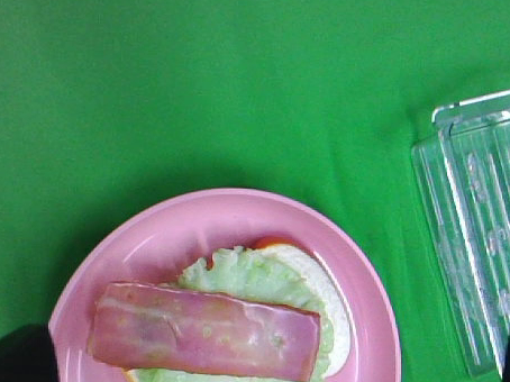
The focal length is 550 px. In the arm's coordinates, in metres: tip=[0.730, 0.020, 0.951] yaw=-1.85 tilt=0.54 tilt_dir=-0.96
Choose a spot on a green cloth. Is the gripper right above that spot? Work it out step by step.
Green cloth: pixel (92, 96)
Where the gripper would land: (149, 286)
Error right in the picture: about -0.031 m
Error up in the picture: about 0.107 m
Picture right, in the arm's axes = (cos(yaw), sin(yaw)) = (cos(-1.85), sin(-1.85)) = (-0.276, -0.961)
Picture up, in the arm's axes = (-sin(yaw), cos(yaw)) = (0.961, -0.276)
Move = error right * picture right + error up * picture up = -0.031 * (-0.276, -0.961) + 0.107 * (0.961, -0.276) = (0.111, 0.000) m
Target = tip + move = (0.730, 0.020) + (0.111, 0.000) = (0.841, 0.020) m
Distance to move = sqrt(0.111^2 + 0.000^2) = 0.111 m
Lined up (within 0.02 m)? 0.111 >= 0.02, so no
